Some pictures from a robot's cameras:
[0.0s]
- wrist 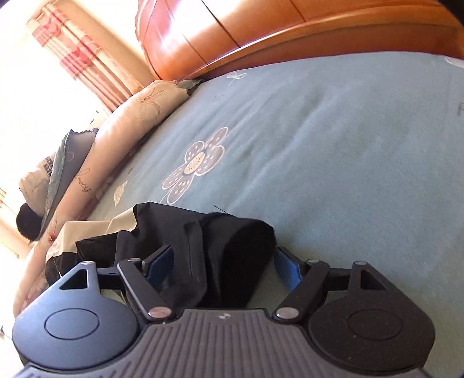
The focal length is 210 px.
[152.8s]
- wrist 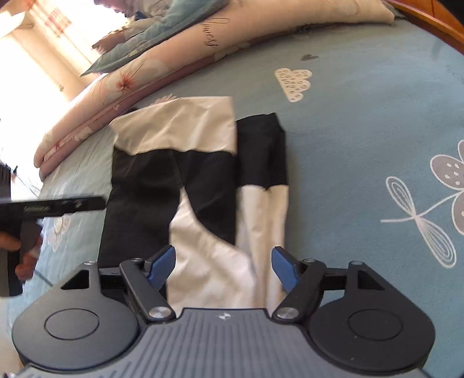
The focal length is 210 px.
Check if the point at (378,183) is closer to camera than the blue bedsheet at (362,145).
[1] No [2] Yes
2
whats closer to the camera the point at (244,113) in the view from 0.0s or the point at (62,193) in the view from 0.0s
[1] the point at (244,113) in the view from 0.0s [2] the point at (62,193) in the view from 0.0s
1
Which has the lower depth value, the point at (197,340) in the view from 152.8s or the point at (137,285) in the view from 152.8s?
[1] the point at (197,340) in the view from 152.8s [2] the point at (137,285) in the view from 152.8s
1
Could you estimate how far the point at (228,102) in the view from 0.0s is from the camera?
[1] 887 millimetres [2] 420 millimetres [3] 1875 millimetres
2
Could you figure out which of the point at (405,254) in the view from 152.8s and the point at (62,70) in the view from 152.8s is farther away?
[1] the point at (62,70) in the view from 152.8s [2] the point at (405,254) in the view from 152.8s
1
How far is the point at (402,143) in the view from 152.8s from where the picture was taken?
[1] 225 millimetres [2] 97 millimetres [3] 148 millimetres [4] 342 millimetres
1
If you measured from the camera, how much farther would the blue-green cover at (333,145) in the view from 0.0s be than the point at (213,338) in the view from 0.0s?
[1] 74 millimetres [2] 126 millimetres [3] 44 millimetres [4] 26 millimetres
2
